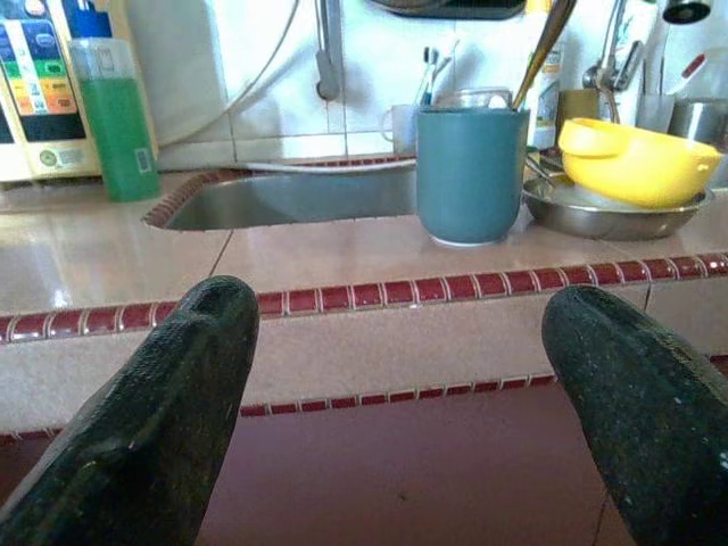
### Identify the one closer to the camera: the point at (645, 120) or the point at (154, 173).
The point at (154, 173)

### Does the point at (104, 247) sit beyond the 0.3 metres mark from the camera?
Yep

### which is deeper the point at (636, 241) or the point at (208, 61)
The point at (208, 61)

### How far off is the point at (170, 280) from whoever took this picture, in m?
~0.313 metres

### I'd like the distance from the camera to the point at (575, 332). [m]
~0.090 metres

